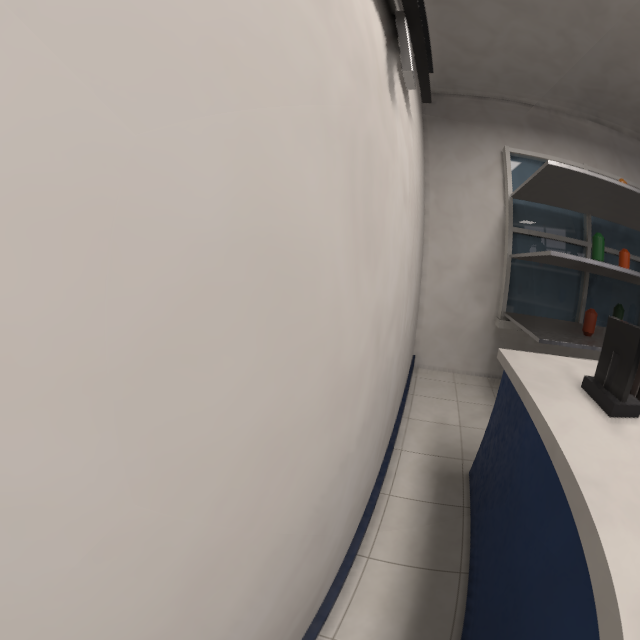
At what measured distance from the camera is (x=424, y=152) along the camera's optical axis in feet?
9.582

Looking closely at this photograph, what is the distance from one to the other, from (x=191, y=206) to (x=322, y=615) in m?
1.269

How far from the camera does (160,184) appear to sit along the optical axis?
0.303 feet

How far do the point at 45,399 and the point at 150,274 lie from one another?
66mm

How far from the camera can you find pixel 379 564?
3.155 ft

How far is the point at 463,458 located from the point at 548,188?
2.675 metres

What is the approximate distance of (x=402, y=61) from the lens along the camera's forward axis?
19.19 inches

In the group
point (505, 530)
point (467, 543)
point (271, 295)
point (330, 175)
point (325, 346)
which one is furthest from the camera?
point (467, 543)

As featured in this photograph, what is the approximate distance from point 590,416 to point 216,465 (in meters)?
1.196

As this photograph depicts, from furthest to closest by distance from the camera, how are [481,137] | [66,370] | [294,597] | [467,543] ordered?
[481,137], [467,543], [294,597], [66,370]

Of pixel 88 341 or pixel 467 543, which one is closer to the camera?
pixel 88 341

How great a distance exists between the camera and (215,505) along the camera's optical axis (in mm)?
145

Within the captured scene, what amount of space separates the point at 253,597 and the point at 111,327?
1.103ft

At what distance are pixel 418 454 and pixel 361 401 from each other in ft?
5.575

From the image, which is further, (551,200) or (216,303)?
(551,200)

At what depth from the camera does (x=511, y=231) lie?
8.493 ft

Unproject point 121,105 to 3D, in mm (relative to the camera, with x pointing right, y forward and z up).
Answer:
(-77, 62, 83)

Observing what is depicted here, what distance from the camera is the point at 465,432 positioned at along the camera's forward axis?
206.4 centimetres

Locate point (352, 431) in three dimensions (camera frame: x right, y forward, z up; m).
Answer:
(0.064, 0.509, -0.221)

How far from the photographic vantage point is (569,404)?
720 mm

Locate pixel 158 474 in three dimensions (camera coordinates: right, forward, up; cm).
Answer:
(-8.0, 10.4, -7.7)

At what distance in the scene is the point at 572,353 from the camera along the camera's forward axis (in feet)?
8.502

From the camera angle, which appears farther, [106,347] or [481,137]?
[481,137]
